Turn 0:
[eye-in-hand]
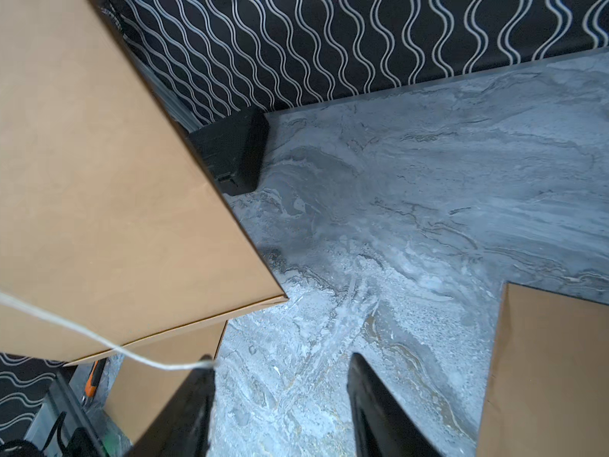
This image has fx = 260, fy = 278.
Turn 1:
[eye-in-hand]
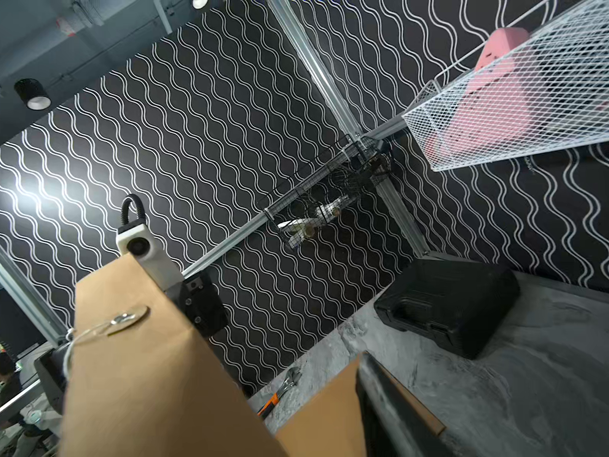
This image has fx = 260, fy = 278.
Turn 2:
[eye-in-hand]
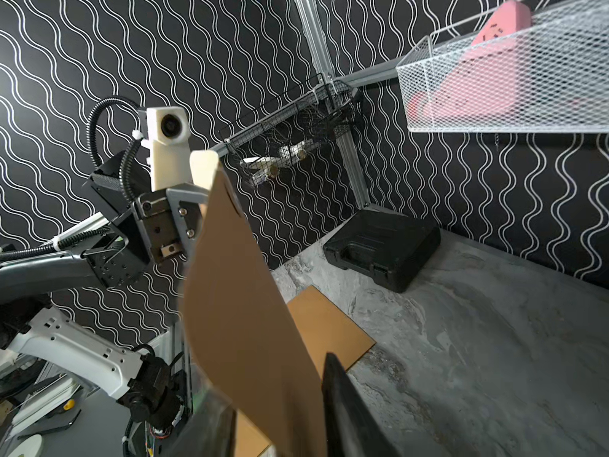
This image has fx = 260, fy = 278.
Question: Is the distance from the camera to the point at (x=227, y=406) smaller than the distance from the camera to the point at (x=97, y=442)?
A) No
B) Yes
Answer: B)

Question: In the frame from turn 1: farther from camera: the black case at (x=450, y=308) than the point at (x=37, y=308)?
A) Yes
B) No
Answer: B)

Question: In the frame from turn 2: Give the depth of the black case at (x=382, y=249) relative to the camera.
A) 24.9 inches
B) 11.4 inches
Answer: A)

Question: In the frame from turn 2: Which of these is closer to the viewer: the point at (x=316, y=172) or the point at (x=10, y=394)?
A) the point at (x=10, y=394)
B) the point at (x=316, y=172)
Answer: B)

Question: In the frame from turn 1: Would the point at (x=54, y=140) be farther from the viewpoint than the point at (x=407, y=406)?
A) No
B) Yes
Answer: B)

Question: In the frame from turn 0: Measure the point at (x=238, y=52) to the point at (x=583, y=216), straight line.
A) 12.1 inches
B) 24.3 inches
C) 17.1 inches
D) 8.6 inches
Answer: B)

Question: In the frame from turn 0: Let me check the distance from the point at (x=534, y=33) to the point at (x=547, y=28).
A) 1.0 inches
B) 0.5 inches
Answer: B)

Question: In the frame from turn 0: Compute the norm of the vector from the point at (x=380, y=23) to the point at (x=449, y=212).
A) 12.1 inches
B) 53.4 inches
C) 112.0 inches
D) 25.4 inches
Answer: A)

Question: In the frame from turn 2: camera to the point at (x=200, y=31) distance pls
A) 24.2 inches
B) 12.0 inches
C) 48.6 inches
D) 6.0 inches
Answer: A)

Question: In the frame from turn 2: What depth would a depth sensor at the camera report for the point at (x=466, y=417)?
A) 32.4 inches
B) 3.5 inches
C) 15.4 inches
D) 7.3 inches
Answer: C)

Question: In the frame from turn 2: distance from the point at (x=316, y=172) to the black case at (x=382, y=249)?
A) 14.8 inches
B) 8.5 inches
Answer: A)

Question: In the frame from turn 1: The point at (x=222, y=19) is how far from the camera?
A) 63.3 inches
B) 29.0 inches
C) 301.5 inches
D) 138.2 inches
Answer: B)

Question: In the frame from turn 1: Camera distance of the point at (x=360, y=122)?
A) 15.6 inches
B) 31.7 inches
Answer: B)

